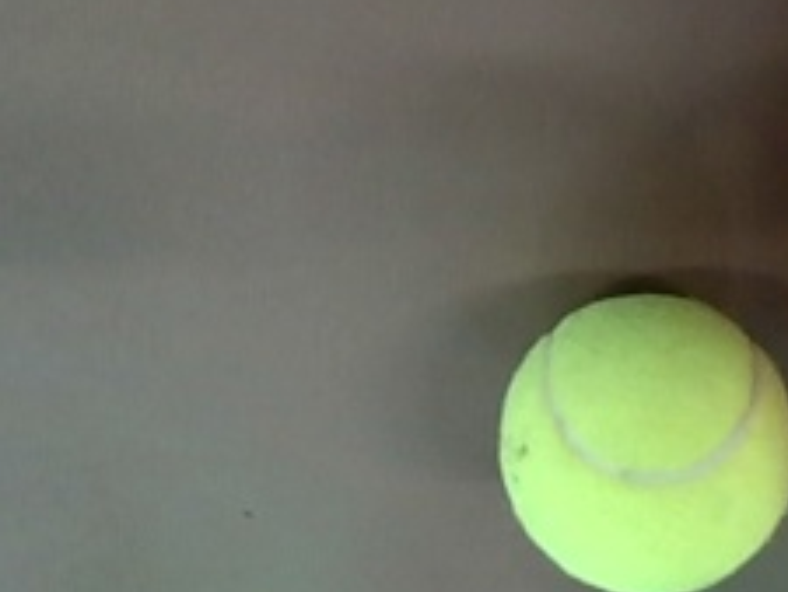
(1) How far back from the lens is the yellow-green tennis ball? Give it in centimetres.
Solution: 26.9
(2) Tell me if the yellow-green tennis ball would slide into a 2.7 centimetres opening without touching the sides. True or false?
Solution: False.
